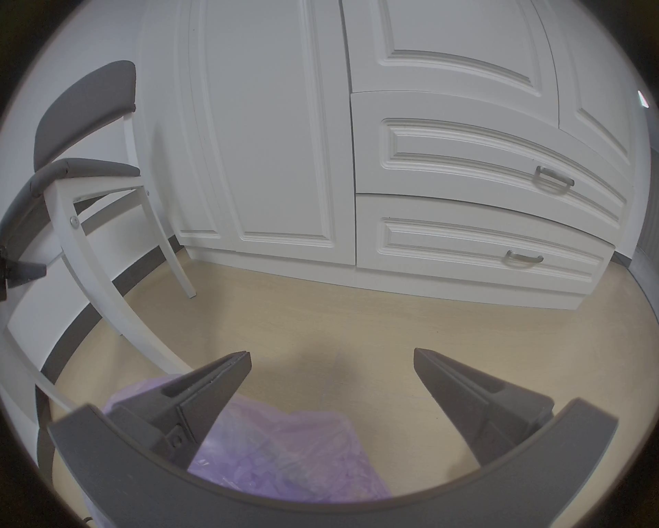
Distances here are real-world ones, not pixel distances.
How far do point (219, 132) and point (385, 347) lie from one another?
622 millimetres

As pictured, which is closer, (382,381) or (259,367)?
(382,381)

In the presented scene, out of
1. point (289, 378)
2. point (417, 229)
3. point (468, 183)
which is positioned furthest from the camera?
point (417, 229)

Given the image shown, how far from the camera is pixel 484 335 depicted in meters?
0.316

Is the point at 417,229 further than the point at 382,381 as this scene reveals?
Yes

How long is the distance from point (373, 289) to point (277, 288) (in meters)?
0.283

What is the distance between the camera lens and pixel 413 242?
356 millimetres

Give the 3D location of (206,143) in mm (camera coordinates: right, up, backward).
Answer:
(-322, 314, -350)

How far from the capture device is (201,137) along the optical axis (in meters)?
0.341

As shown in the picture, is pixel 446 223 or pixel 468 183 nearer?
pixel 468 183

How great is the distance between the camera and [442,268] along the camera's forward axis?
1.207 feet

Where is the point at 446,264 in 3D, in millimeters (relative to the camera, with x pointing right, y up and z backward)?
(263, 0, -357)

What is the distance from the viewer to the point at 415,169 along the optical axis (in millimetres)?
270

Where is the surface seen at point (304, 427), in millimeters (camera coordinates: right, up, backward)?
(-40, -261, -220)

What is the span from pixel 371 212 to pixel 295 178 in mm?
176

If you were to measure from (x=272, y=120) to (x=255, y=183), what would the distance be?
0.491ft

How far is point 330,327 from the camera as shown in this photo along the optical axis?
40.2 centimetres

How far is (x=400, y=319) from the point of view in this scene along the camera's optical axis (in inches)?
15.57

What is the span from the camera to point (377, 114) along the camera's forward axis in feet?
0.771

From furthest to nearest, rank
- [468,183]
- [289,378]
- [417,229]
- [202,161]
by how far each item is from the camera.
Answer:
[202,161]
[417,229]
[289,378]
[468,183]

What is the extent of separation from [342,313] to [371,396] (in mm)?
203

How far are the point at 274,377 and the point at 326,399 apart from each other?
112 mm

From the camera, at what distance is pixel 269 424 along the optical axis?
222 mm
